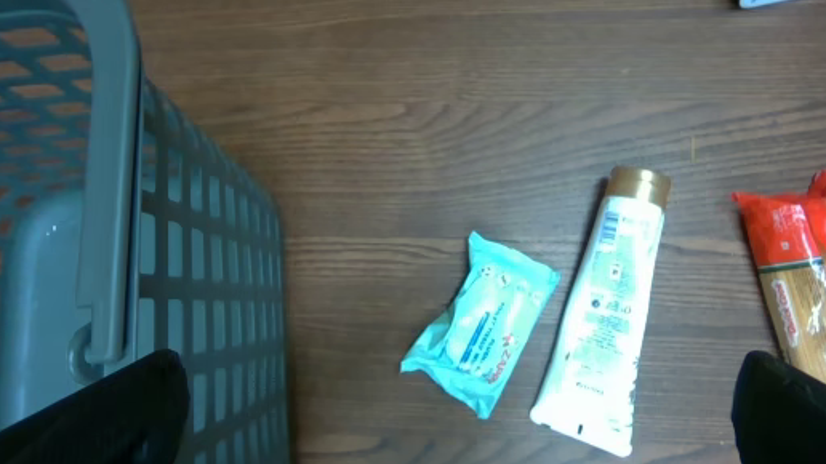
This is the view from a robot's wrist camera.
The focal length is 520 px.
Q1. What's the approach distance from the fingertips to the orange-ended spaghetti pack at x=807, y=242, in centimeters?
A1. 26.4 centimeters

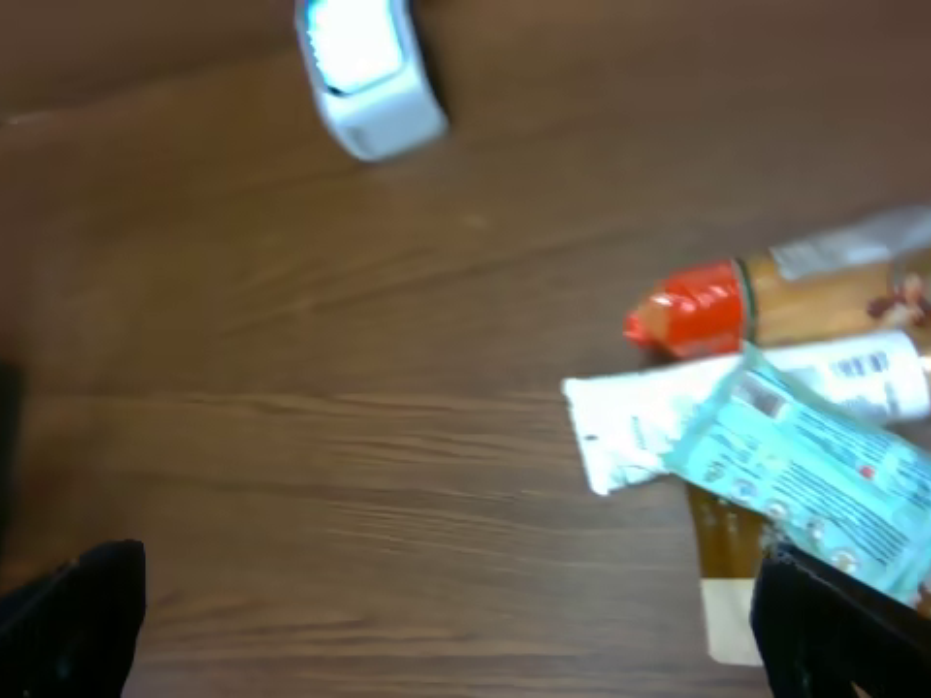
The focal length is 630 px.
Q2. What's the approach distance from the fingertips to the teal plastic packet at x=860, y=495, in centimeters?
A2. 17.2 centimeters

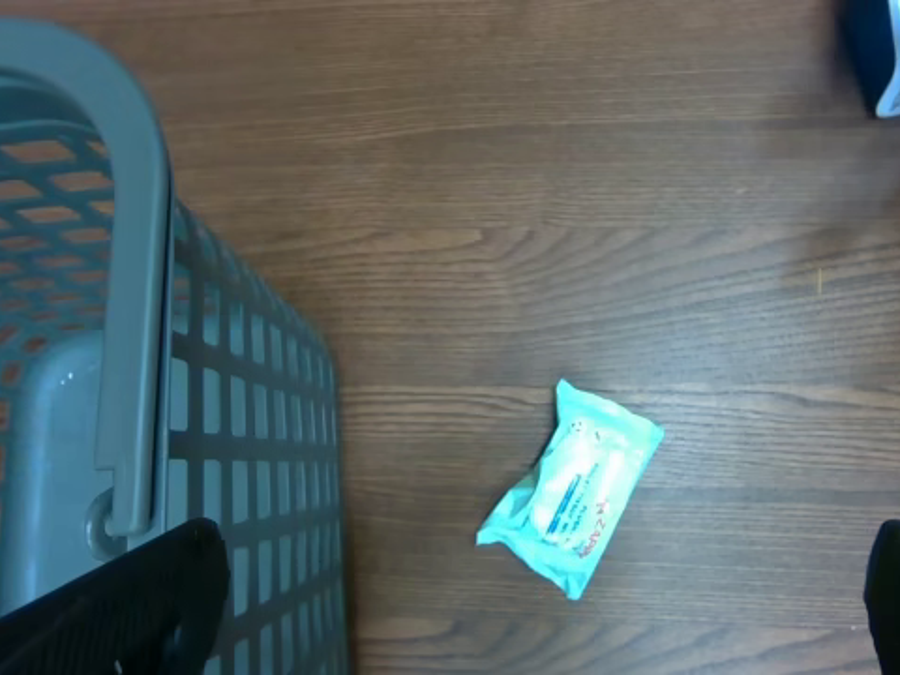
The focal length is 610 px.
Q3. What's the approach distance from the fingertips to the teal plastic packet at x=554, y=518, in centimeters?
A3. 23.5 centimeters

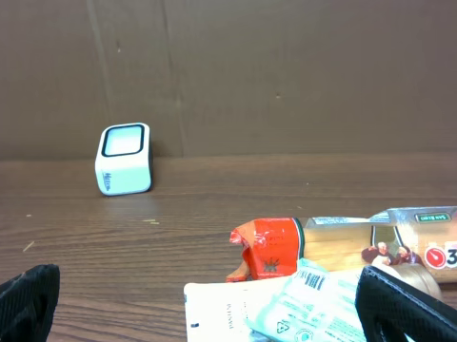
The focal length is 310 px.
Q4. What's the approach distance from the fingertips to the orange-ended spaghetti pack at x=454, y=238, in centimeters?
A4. 17.4 centimeters

